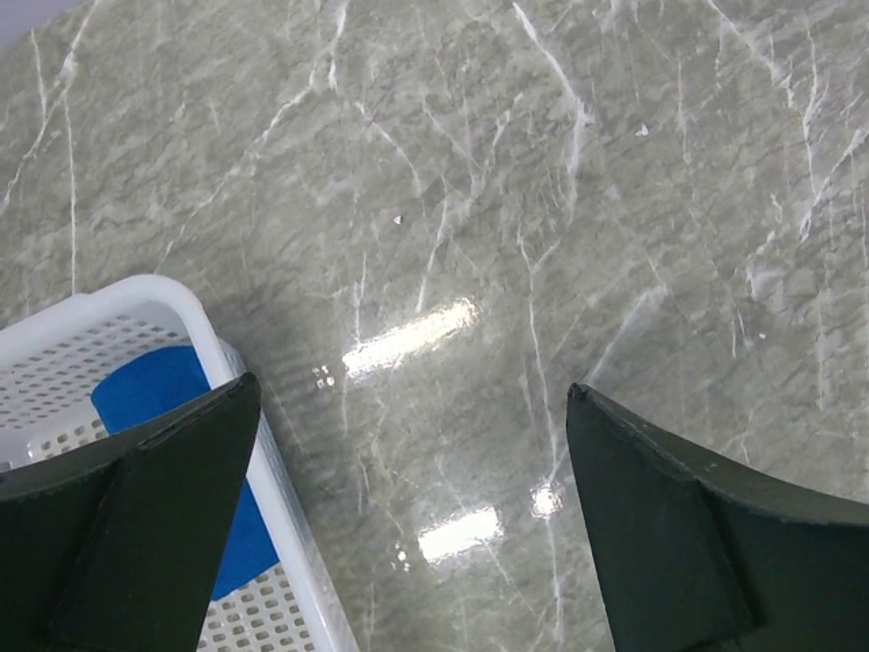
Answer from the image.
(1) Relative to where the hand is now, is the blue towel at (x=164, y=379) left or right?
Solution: Left
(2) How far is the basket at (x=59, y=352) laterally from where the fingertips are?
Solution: Left: 21.9 centimetres
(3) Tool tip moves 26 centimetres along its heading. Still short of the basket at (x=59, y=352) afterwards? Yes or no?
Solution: No
